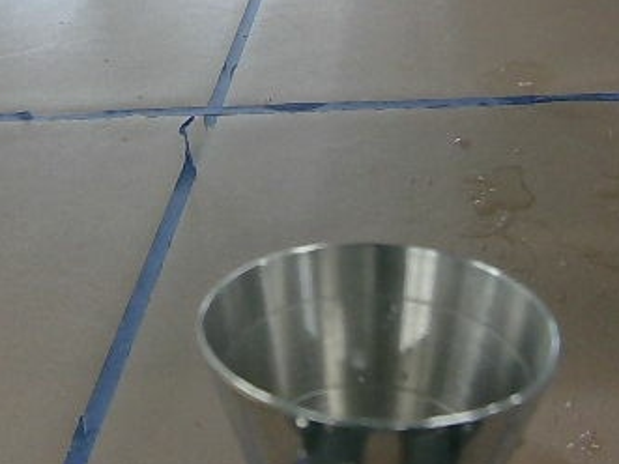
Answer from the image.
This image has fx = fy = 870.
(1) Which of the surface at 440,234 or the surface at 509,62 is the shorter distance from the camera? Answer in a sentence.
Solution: The surface at 440,234 sits closer.
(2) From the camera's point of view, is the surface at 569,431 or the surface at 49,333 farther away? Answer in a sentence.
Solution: The surface at 49,333, it's more distant.
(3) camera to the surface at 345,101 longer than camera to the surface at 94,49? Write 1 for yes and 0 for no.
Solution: 0
